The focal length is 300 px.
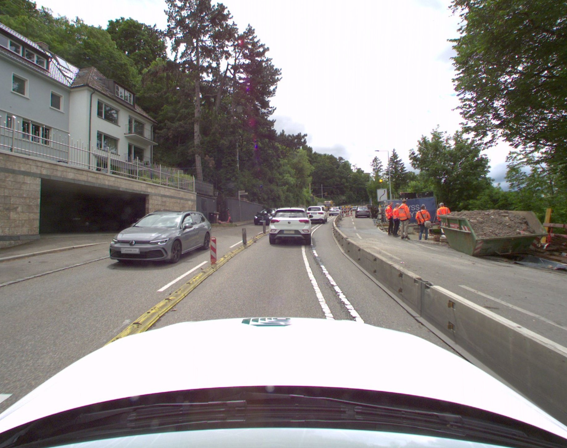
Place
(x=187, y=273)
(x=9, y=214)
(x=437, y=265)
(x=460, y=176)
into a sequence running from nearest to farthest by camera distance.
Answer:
(x=187, y=273) → (x=437, y=265) → (x=9, y=214) → (x=460, y=176)

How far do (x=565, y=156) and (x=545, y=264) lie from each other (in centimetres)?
625

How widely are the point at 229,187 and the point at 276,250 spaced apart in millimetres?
18791

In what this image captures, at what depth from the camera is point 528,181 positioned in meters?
16.3

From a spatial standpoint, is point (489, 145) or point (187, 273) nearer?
point (187, 273)

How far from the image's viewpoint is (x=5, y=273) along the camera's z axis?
6436 millimetres

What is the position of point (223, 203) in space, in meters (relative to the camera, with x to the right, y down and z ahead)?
(-6.01, -1.98, 28.85)

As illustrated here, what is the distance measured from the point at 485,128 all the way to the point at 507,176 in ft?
9.60

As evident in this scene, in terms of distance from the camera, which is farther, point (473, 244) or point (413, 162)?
point (413, 162)

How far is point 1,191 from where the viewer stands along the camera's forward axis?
895 centimetres

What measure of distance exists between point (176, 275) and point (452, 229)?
392 inches

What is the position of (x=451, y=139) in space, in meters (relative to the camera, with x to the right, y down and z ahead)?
(13.79, -6.95, 25.51)

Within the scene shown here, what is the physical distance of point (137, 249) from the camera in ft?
26.3

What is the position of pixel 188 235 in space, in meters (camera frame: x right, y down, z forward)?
(-3.01, 0.34, 9.09)

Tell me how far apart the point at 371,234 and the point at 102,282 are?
47.6 ft

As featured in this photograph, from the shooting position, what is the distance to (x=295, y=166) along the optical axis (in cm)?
6324

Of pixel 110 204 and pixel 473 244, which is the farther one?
pixel 110 204

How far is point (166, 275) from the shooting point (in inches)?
264

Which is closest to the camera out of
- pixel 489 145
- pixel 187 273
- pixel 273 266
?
pixel 187 273

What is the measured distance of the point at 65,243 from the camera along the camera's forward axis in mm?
10325

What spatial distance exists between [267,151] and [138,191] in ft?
84.9

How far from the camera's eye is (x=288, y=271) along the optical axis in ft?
24.0

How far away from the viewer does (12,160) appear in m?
9.24
